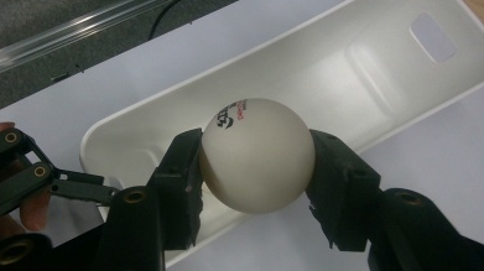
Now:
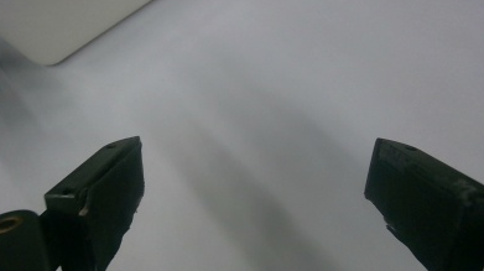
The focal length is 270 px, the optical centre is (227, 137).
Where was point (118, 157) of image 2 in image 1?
on the gripper
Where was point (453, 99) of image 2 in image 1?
out of view
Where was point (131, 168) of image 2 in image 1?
on the gripper
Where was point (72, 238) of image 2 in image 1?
on the gripper
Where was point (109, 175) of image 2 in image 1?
on the gripper
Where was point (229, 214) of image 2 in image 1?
out of view
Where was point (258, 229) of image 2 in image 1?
out of view
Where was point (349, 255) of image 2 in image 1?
out of view
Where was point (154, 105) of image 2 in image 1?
out of view
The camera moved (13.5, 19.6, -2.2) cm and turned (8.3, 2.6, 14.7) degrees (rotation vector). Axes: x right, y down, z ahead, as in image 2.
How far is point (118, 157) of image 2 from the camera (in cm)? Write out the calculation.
Same point in image 1: it moves with the camera, so can't triangulate
Estimated depth ≈ 7.7 cm
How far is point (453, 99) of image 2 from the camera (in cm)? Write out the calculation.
Same point in image 1: out of view, so can't triangulate
Estimated depth ≈ 22.1 cm
